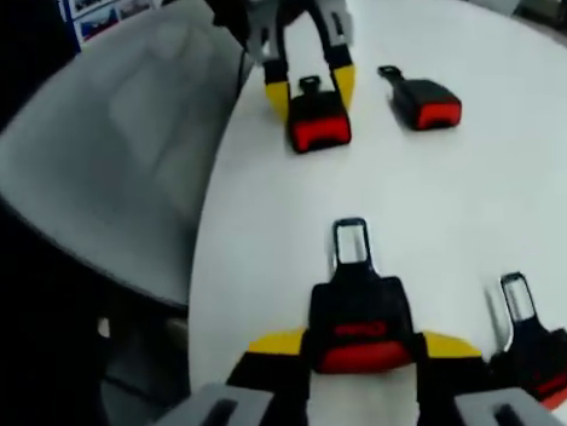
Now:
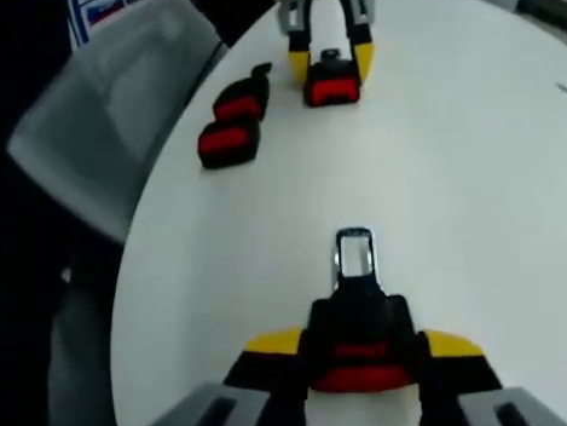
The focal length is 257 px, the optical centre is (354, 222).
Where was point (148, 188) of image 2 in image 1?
[205, 230]
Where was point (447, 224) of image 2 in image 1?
[559, 255]
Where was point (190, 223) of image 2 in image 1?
[298, 280]
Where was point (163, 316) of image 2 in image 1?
hidden
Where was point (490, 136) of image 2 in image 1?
[560, 164]
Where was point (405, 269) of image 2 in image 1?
[542, 301]
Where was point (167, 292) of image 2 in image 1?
hidden
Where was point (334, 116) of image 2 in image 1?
[430, 145]
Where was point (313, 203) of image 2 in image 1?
[452, 248]
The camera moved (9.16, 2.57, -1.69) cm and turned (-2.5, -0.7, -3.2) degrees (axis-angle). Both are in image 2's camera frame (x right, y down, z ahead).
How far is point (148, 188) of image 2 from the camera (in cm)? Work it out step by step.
In image 1: (205, 230)
Lens distortion: too large to triangulate
Depth by eye ≈ 19.0 cm
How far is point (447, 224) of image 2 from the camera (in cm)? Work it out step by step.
In image 1: (559, 255)
Lens distortion: too large to triangulate
Depth by eye ≈ 16.2 cm
